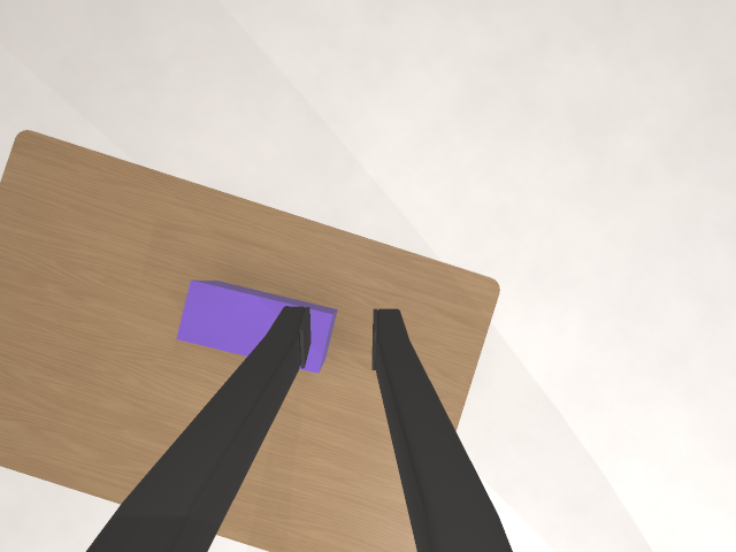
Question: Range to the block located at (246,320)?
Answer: The camera is 36.1 cm from the block located at (246,320).

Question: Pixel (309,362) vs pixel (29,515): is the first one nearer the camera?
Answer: Yep.

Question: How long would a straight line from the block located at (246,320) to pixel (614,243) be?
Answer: Roughly 33.9 cm in a straight line.

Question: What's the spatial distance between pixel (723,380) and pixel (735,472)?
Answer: I get 8.6 cm.

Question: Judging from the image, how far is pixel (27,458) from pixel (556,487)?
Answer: My estimate is 48.7 cm.

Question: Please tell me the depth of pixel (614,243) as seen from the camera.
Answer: It's about 43.2 cm away.

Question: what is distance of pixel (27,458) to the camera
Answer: Close to 42.3 cm.

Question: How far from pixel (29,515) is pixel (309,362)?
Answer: Estimated: 31.2 cm.

